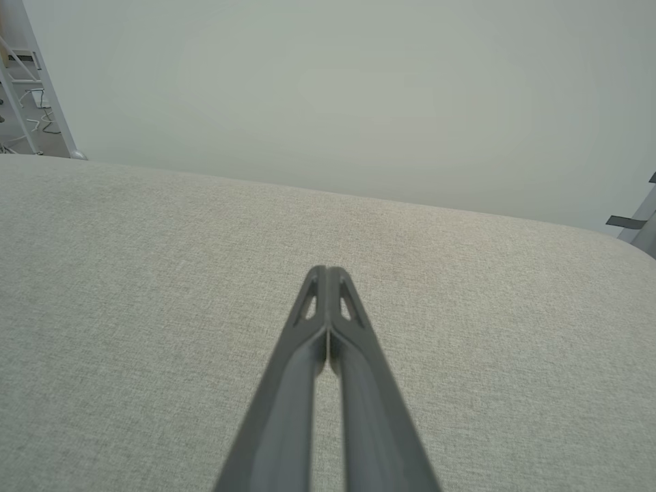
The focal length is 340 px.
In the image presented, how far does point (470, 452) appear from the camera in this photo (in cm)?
20.6

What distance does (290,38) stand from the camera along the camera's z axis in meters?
0.54

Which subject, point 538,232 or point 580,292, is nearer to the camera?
point 580,292

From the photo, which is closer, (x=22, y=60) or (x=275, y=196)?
(x=275, y=196)

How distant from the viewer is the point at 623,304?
32.7cm

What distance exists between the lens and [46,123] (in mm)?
1548

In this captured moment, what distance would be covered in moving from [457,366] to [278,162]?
0.54 meters

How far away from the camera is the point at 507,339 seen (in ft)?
0.90

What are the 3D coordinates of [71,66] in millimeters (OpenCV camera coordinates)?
(-514, -360, 633)

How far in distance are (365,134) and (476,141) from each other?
0.630ft

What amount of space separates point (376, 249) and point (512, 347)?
0.487ft

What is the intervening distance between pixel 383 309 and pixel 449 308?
5.9cm

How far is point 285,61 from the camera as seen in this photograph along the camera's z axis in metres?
0.56

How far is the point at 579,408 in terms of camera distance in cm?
23.5

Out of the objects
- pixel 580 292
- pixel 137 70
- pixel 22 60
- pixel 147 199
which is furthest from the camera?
pixel 22 60

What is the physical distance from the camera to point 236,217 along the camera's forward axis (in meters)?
0.37

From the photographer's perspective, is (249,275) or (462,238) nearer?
(249,275)

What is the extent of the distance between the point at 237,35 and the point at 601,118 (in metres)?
0.60

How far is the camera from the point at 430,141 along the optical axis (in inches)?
23.52

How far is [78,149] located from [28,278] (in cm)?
64.2

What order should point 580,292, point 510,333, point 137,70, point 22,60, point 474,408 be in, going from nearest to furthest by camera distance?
point 474,408
point 510,333
point 580,292
point 137,70
point 22,60

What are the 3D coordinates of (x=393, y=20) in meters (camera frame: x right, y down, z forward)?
(0.099, -0.337, 0.496)

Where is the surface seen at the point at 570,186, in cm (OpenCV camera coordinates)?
(43.2, -10.5, 60.2)
